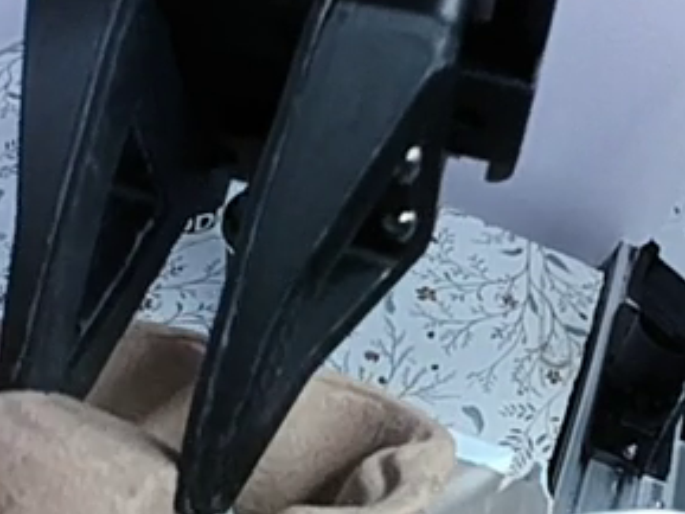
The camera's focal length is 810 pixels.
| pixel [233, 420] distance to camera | 11.1cm |
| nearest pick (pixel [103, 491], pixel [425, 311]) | pixel [103, 491] |
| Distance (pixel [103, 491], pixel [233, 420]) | 2.2cm |
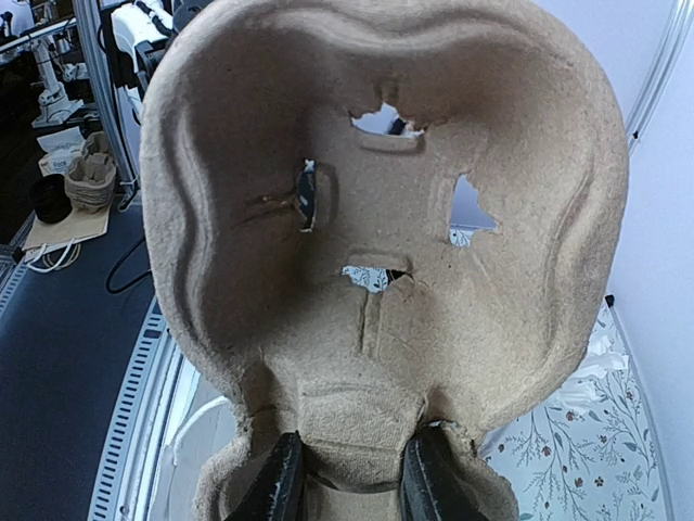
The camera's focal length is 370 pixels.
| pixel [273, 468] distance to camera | 7.3cm |
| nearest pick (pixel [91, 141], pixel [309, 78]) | pixel [309, 78] |
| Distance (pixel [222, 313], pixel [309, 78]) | 5.9cm |
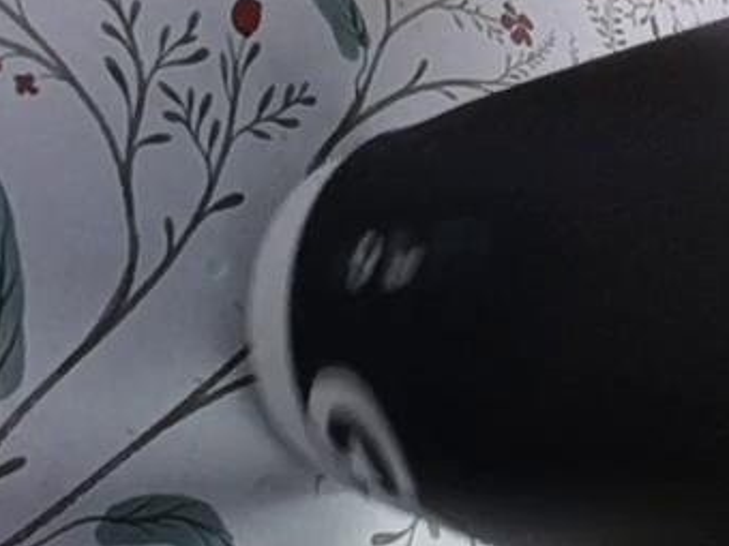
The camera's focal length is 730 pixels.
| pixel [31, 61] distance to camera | 10.1cm |
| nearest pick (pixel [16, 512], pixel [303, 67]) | pixel [16, 512] |
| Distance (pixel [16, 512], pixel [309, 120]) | 8.6cm |
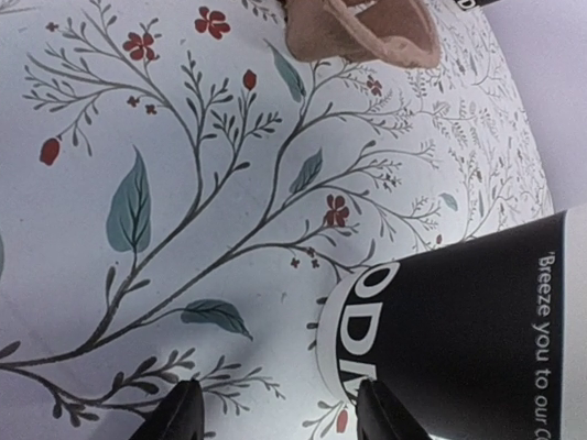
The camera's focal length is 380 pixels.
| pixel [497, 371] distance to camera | 8.2cm |
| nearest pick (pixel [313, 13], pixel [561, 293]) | pixel [561, 293] |
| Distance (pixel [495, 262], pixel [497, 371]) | 3.1cm |
